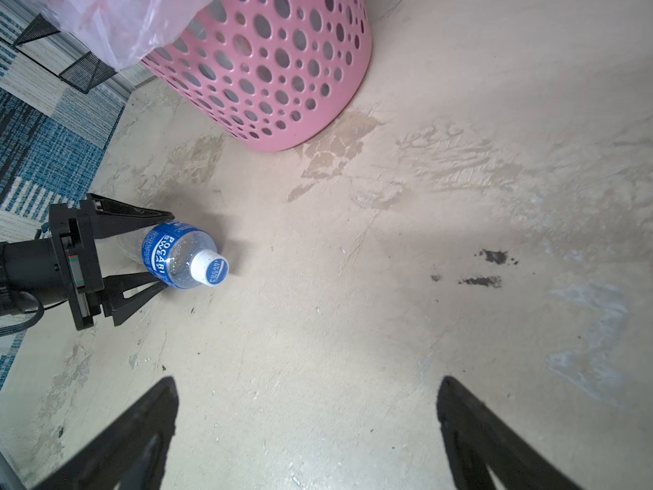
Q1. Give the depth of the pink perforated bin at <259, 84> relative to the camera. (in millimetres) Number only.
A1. 224

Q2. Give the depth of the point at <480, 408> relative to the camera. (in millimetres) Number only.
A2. 81

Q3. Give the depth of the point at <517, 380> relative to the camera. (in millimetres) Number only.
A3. 167

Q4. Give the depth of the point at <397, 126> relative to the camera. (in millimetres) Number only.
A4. 260

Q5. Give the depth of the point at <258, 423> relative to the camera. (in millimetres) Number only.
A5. 225

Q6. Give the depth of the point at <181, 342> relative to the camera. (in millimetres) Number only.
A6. 292

